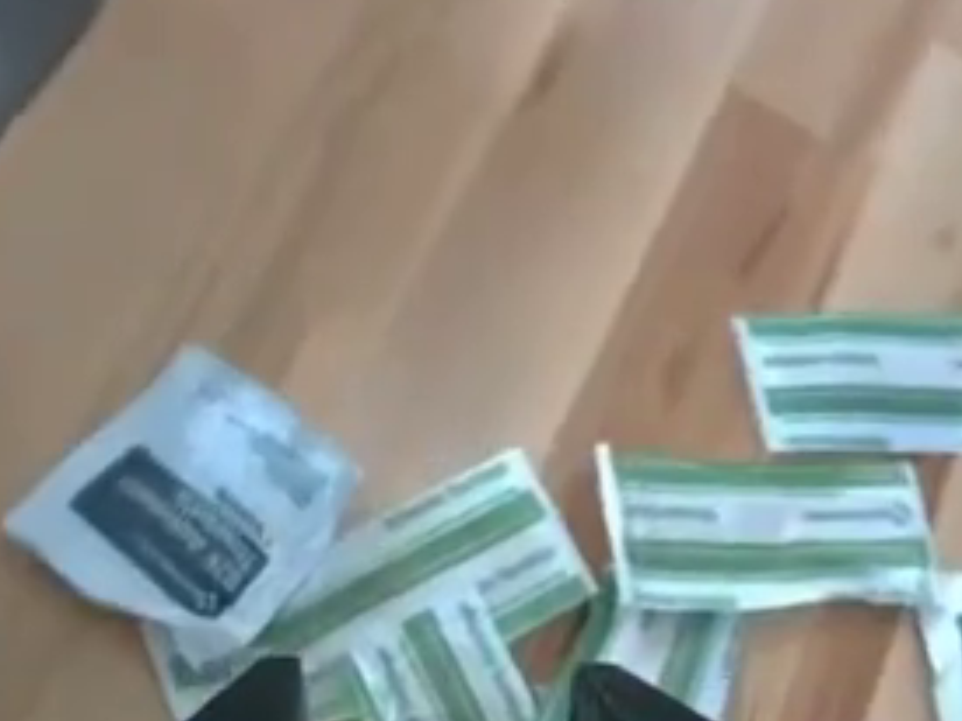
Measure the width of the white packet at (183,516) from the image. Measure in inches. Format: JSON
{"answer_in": 2.0}
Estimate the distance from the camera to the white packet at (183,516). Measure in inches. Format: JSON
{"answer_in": 8.6}
